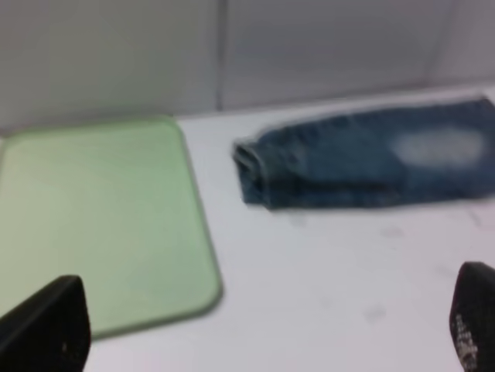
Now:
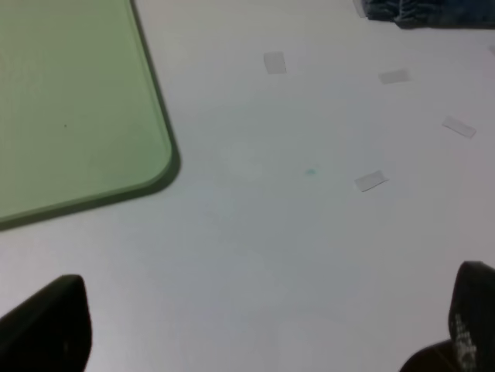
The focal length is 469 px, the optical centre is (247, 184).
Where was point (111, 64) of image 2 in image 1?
[171, 212]
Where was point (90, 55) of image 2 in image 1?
[155, 205]
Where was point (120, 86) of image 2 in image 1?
[177, 229]
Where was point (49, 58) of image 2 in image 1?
[124, 208]
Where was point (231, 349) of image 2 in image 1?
out of view
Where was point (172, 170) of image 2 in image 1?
[217, 297]
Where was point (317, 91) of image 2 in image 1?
[329, 235]
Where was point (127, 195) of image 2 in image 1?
[182, 316]
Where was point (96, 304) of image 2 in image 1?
out of view
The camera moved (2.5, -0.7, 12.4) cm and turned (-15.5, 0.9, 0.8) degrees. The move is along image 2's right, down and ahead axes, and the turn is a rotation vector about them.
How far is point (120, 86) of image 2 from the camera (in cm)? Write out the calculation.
Match in image 1: (177, 229)
Lens distortion: small
With the camera's turn undone = (177, 229) rotated by (15.5, -0.9, -0.8) degrees = (168, 102)
Disparity in x = 168 − 120 = 48 px
Pixels from centre = 168 − 247 = -79 px
Depth = (focal length × move right − pixels from centre × move ahead) ÷ disparity = (469 × 2.5 − (-79) × 12.4) ÷ 48 = (1172.5 − (-979.6)) ÷ 48 = 2152.1 ÷ 48 = 44.8 cm
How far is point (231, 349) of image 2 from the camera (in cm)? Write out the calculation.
Match in image 1: out of view, so can't triangulate
Depth by eye ≈ 33.5 cm
